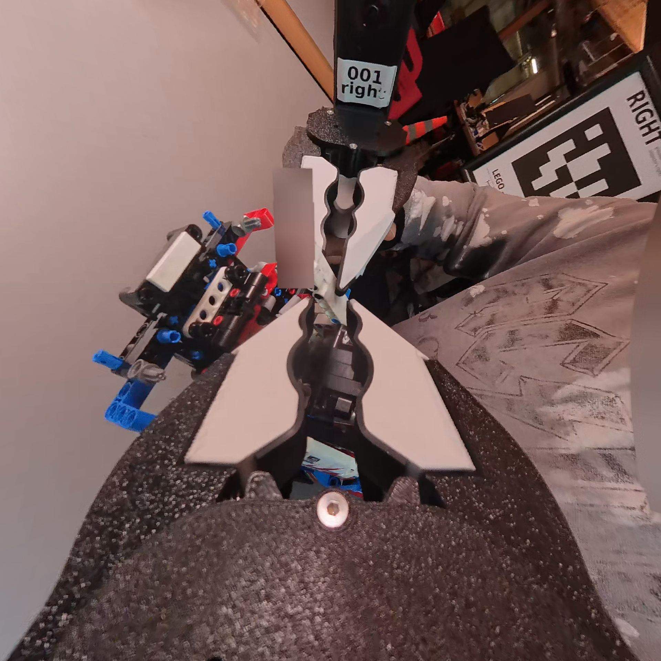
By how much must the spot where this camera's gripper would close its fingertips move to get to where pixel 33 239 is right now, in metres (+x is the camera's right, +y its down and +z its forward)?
(-0.164, -0.036, 0.000)

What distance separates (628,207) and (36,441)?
1.646 ft

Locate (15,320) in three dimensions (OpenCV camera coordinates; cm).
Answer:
(-15.8, -0.5, 13.9)

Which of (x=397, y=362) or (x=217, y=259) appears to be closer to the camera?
(x=397, y=362)

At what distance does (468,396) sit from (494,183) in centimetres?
69.3

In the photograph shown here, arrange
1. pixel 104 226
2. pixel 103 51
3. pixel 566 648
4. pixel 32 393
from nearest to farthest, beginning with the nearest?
1. pixel 566 648
2. pixel 32 393
3. pixel 104 226
4. pixel 103 51

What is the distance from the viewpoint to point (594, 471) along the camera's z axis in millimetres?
196

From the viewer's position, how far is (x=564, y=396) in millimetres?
225

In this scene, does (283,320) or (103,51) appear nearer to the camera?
(283,320)

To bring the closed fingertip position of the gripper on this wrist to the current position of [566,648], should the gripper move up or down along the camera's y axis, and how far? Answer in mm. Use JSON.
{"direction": "down", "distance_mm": 57}

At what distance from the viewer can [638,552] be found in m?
0.172

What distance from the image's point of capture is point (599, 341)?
0.230m

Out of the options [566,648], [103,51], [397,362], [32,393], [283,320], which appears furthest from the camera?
[103,51]

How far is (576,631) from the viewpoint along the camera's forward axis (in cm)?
3.9

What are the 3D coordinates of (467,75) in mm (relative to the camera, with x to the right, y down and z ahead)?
(466, -867, 943)

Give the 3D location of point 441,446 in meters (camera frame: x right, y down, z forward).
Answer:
(0.027, 0.028, 0.067)

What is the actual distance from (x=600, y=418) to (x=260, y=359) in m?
0.257

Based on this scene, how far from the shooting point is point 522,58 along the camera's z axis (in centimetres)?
442.2

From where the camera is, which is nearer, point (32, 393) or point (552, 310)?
point (32, 393)

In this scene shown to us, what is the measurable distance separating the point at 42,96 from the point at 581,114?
762mm

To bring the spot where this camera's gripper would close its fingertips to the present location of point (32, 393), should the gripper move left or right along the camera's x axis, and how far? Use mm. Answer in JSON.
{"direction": "left", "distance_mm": 147}

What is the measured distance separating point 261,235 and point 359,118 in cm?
13.8

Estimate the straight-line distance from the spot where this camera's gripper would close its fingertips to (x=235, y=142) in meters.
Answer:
0.254

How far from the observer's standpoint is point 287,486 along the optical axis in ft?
0.705

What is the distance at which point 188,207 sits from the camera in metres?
0.231

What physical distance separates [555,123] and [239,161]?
2.018 ft

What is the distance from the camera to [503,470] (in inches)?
2.45
